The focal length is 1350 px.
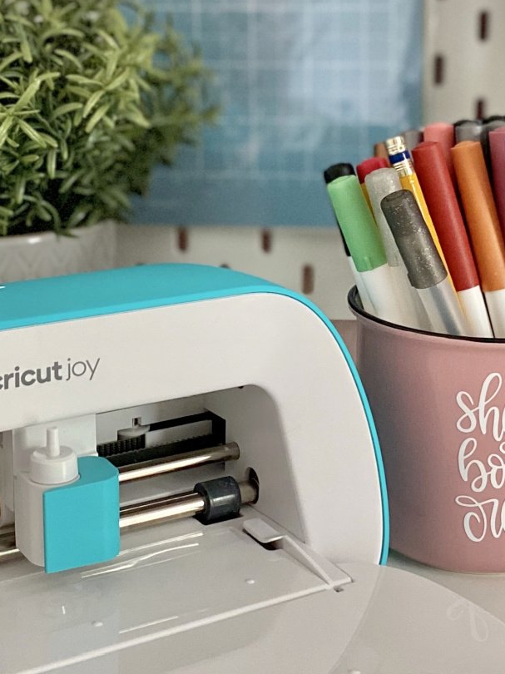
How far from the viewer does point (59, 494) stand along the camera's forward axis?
0.54 m

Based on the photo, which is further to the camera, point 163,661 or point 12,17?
point 12,17

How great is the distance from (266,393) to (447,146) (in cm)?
16

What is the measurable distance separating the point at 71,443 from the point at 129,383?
0.04 metres

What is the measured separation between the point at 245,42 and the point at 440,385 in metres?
0.33

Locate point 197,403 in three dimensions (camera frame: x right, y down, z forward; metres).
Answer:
(-0.03, 0.03, 0.64)

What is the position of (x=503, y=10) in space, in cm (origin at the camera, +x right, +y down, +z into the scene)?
(16, -21, 87)

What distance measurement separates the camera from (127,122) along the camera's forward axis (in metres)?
0.73

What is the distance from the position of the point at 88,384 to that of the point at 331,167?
0.17 m

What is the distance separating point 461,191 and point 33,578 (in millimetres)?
255

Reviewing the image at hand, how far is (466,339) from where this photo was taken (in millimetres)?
608

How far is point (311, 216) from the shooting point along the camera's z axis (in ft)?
2.87

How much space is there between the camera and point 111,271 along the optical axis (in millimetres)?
609

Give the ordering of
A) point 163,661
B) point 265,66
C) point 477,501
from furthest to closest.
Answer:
1. point 265,66
2. point 477,501
3. point 163,661

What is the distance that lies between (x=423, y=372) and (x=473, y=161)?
0.32 feet

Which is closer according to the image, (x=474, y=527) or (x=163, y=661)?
(x=163, y=661)

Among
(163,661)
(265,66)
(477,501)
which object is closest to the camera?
(163,661)

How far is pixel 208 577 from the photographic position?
568mm

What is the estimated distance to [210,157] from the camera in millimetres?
873

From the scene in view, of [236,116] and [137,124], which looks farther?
[236,116]

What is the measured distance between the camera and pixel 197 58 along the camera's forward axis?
0.85m

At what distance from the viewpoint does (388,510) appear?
63 centimetres

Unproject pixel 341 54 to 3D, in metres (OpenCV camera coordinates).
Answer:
(0.06, -0.18, 0.85)
